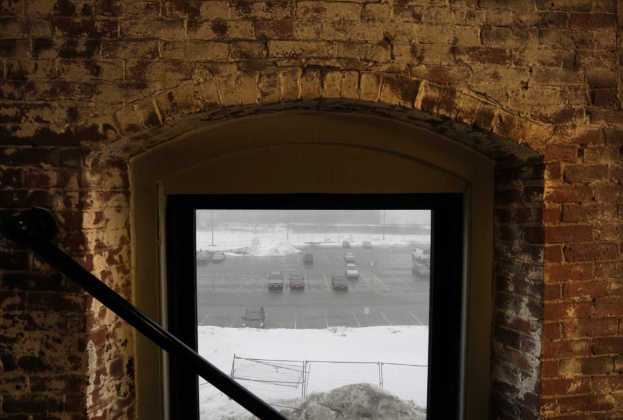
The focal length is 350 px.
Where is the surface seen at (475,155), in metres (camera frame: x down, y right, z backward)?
(-0.25, 0.76, -1.64)

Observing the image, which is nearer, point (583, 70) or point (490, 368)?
point (583, 70)

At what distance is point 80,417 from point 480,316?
174 centimetres

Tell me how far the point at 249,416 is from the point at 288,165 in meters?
1.32

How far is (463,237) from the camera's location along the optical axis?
5.62 ft

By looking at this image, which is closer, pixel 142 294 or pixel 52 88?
pixel 52 88

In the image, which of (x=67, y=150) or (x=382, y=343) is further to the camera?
(x=382, y=343)

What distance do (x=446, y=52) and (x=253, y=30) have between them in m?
0.73

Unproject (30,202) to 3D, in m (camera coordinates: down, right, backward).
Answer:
(-0.03, -1.05, -1.32)

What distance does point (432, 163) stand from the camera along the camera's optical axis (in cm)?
165

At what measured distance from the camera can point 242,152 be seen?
164 cm

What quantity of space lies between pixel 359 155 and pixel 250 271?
0.83 m

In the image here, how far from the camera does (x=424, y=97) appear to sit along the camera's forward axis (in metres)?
1.32

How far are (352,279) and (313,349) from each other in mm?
423

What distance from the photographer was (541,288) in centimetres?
141

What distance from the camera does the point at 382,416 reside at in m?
1.81

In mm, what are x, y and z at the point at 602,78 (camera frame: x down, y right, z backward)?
(-520, 1146, -1395)

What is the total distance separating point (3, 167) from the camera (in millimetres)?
1311

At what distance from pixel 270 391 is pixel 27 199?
4.60ft

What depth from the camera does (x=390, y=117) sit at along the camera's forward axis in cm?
152

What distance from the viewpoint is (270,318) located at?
6.13 feet
